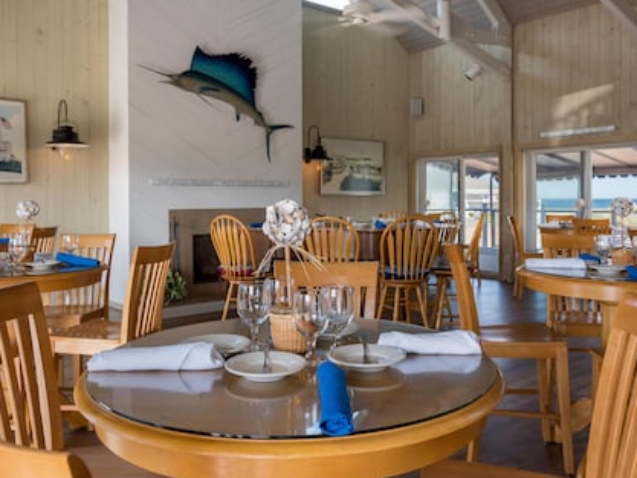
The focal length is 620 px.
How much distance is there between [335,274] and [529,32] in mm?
7470

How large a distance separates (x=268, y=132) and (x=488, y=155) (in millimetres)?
3664

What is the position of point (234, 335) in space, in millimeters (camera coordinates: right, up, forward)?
(-237, -269, 1753)

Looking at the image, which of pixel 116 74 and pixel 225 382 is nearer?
pixel 225 382

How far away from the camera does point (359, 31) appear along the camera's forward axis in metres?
9.49

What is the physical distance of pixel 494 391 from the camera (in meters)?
1.29

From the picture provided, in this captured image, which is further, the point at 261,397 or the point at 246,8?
the point at 246,8

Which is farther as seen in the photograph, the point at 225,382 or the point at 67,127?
the point at 67,127

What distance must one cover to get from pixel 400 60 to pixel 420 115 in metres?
1.00

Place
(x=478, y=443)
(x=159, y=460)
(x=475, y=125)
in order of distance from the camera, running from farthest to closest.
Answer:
(x=475, y=125), (x=478, y=443), (x=159, y=460)

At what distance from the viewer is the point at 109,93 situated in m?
6.84

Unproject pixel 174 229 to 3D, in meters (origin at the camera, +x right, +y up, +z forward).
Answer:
(-1.59, 0.11, 6.83)

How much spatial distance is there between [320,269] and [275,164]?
5.34 m

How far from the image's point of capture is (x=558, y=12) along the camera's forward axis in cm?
810

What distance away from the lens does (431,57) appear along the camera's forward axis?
9827 mm

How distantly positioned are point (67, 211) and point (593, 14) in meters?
6.88

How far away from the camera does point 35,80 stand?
6439 mm

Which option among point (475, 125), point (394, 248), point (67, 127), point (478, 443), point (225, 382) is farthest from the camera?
point (475, 125)

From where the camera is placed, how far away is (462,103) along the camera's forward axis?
941 cm

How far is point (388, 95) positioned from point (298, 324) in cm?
897

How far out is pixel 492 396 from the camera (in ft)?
4.17

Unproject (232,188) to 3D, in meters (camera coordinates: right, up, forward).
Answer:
(-1.01, 0.60, 7.25)

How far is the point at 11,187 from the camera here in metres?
6.35
